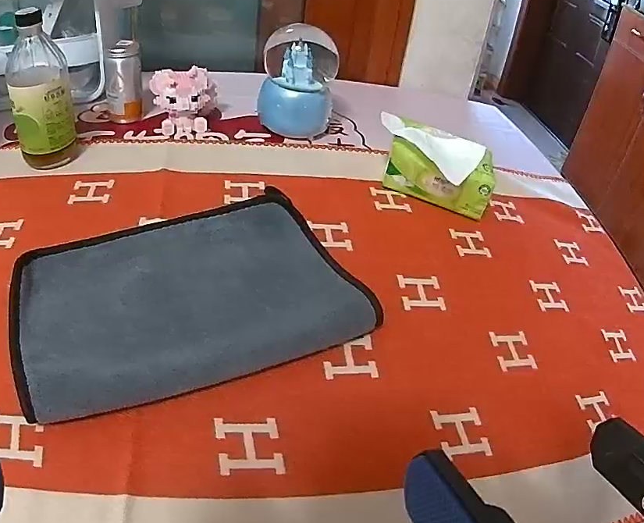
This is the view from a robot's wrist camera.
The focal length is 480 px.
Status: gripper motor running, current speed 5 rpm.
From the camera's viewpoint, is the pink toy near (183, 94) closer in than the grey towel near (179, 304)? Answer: no
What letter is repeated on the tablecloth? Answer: The letter H
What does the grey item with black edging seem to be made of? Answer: It seems to be made of soft fabric.
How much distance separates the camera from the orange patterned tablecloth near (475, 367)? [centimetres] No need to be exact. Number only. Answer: 42
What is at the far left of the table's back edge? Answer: It is a bottle with a dark cap and a green label.
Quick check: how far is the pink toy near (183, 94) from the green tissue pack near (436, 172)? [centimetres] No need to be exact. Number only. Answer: 33
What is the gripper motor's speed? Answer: 5 rpm
